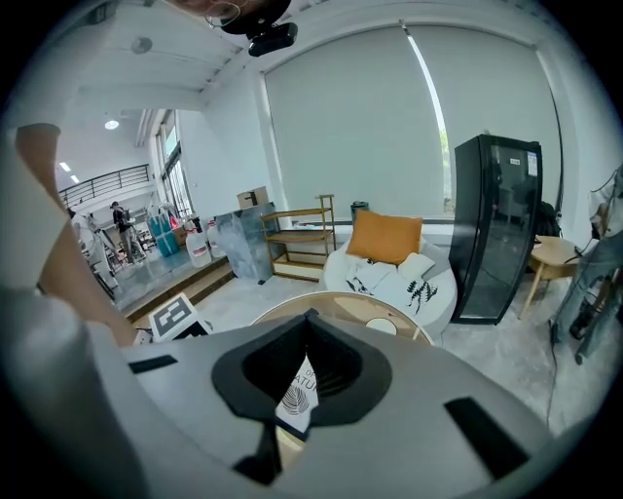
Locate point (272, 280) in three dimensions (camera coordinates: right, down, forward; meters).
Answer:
(-0.421, 0.371, 1.536)

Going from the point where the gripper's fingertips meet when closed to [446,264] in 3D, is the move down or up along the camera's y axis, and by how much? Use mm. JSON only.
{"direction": "down", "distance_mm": 69}

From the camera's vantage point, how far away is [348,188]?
1.395m

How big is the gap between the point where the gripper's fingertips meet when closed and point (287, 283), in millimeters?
1391

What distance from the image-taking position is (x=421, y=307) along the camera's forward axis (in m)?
0.650

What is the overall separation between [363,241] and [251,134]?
1694 mm

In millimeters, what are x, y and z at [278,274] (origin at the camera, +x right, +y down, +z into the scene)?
(-353, 312, 1574)

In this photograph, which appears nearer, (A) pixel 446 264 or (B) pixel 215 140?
(A) pixel 446 264

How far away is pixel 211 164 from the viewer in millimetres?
1890

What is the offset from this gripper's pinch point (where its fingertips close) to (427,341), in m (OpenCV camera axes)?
(0.327, 0.210, 0.191)

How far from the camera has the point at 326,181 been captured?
1.466m

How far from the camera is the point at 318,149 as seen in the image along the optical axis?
53.38 inches

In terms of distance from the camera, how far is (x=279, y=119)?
1.368 meters

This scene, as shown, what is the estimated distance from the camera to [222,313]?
1.132 meters

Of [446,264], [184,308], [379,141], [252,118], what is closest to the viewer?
[184,308]

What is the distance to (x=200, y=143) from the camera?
1847 mm

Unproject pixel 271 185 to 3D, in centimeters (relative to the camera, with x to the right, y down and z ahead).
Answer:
(-45.2, -68.1, 156.6)

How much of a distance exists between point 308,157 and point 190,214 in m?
3.160

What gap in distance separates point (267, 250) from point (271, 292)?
0.444 meters

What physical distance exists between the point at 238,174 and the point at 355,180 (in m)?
1.485

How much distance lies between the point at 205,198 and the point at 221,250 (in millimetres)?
1187

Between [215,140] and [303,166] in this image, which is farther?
[215,140]

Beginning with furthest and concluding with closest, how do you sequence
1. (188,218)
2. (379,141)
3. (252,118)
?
(188,218), (252,118), (379,141)

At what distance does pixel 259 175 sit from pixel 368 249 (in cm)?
143.5

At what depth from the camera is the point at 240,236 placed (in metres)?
1.315

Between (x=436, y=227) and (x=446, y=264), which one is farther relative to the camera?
(x=436, y=227)

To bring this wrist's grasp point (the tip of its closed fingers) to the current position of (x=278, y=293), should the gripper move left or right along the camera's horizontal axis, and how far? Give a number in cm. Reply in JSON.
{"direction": "left", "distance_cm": 29.1}
